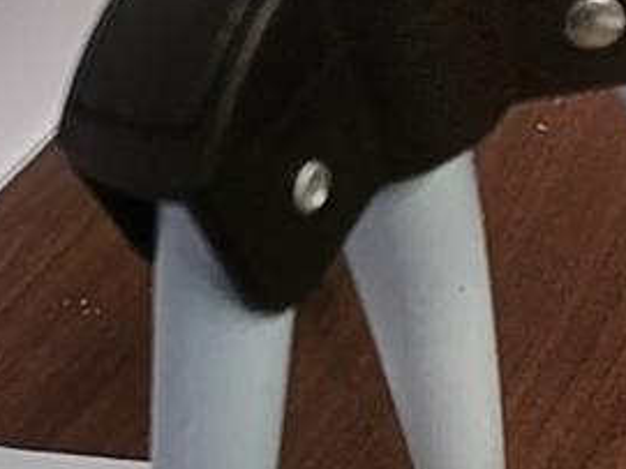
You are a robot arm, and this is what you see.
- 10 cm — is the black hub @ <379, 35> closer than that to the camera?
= yep
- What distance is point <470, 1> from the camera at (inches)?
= 2.4
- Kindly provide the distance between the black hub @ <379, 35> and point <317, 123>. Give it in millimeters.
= 9
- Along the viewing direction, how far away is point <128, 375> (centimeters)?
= 38.3
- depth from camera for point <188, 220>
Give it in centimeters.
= 6.0
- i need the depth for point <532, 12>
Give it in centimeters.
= 6.5
